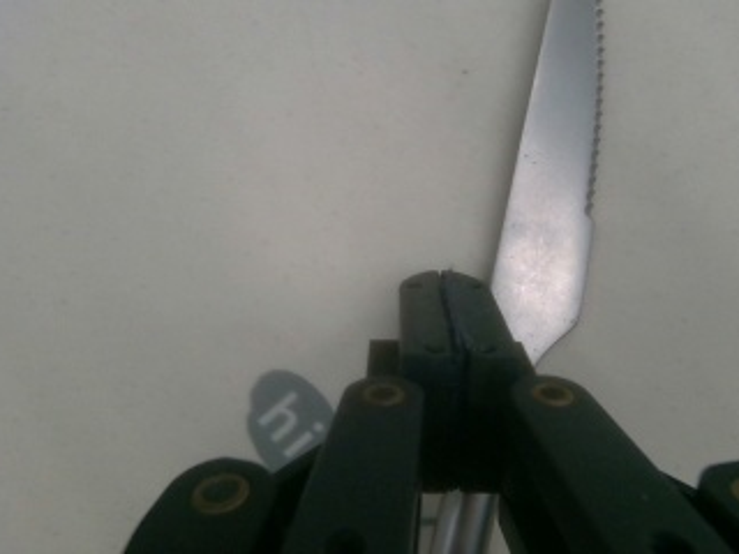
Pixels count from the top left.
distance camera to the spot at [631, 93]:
11.5 centimetres
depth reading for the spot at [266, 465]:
11.1 centimetres
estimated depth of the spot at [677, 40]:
11.6 centimetres
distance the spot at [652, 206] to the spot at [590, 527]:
8.8 centimetres
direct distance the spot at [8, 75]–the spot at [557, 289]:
13.6 centimetres
